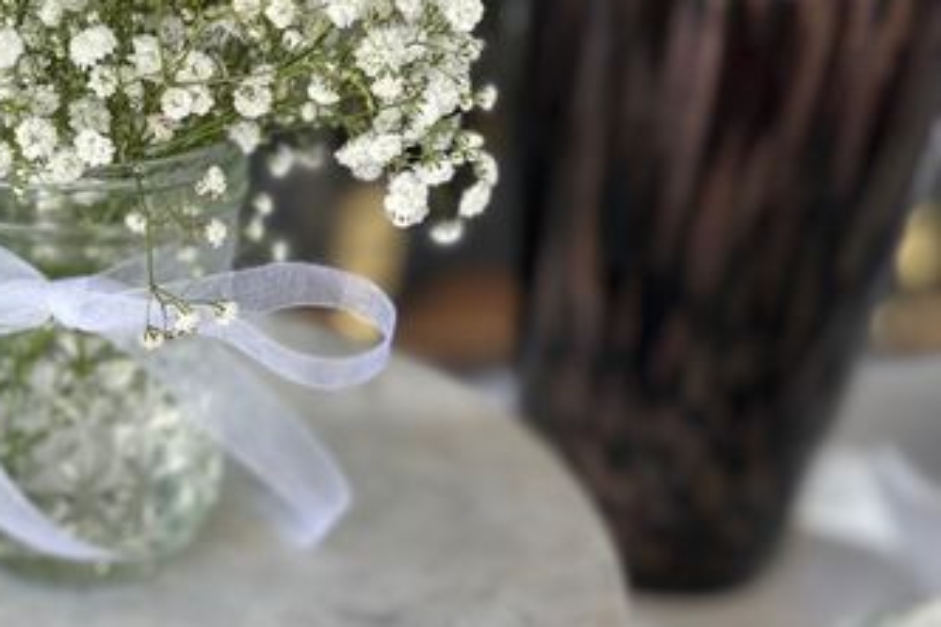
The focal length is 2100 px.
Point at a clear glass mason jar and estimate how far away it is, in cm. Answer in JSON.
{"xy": [91, 382], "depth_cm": 53.3}
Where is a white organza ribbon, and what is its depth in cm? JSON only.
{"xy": [122, 323], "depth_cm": 50.1}
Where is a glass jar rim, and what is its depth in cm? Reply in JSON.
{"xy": [97, 176], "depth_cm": 49.6}
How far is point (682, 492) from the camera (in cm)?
72.2
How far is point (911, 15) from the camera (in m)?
0.620
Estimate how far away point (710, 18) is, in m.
0.631
